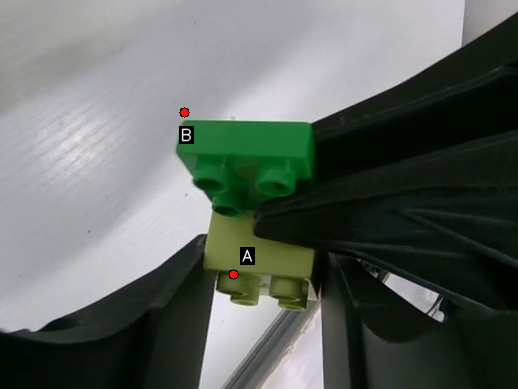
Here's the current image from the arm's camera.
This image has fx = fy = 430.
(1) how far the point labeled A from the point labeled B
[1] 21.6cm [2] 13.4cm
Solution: 2
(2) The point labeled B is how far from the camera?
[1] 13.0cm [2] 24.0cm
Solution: 2
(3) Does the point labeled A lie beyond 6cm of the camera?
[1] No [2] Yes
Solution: 2
